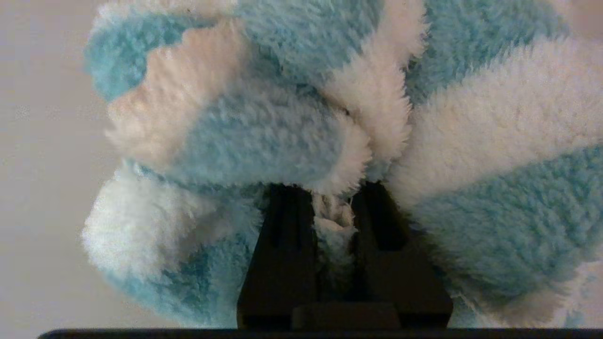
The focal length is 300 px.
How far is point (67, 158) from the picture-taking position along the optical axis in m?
0.142

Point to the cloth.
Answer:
[302, 117]

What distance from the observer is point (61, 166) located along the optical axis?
5.59 inches

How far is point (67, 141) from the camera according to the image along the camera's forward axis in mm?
142

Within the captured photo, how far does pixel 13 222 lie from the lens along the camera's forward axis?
0.142m

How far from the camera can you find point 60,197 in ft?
0.465

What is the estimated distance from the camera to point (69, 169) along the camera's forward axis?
0.142 m

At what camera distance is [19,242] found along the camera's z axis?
14.2cm

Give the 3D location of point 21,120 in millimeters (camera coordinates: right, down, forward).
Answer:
(-134, -25, 143)

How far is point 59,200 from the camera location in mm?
142
